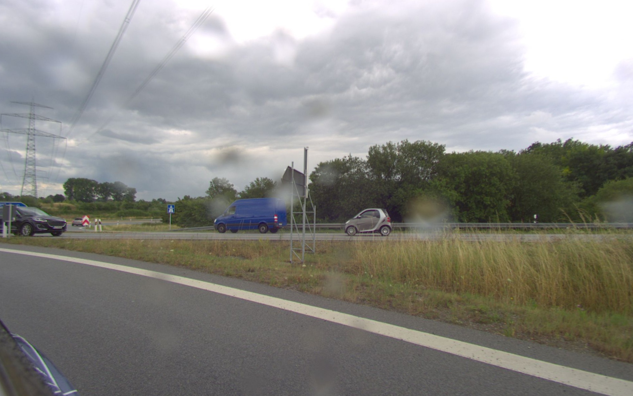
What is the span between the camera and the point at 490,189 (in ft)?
115

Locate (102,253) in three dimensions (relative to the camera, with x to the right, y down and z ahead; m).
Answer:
(-6.07, 1.52, 9.42)

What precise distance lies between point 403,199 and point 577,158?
1959 inches

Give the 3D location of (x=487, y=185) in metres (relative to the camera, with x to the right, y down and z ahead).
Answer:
(17.44, -1.22, 34.57)

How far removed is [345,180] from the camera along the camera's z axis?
120 feet

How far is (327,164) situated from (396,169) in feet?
32.2

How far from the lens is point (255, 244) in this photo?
41.2 ft

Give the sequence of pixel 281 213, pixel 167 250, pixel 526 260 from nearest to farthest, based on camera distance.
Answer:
pixel 526 260, pixel 167 250, pixel 281 213

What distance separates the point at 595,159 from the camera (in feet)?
209

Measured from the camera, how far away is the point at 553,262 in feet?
23.7

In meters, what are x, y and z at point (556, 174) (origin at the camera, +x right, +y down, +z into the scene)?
(24.66, -2.36, 34.99)

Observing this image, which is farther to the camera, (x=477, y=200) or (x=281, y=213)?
(x=477, y=200)

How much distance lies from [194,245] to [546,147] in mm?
82720

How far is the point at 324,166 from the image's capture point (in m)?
42.3

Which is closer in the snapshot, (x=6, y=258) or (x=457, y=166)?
(x=6, y=258)

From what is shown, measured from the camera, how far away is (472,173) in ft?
116

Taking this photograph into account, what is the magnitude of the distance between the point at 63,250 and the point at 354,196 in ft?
97.0

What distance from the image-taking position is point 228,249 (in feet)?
39.0

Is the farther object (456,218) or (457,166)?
(457,166)

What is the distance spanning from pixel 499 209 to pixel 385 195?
11507mm

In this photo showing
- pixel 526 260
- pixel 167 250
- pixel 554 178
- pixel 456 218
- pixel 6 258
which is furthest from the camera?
pixel 554 178

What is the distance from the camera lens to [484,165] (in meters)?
34.7

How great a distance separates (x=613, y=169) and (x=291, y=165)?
73062 millimetres
